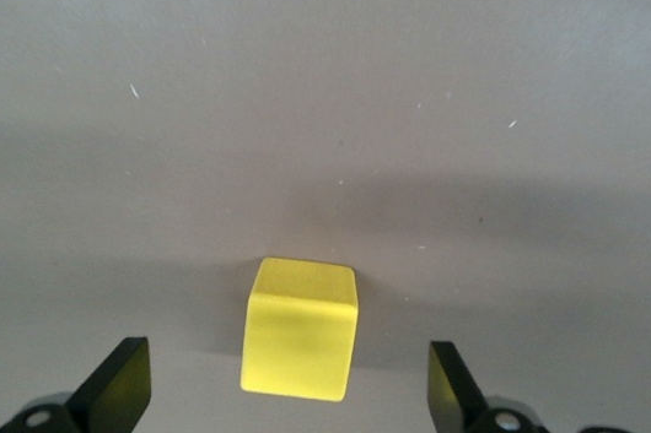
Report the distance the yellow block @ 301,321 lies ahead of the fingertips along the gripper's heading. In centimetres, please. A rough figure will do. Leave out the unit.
5
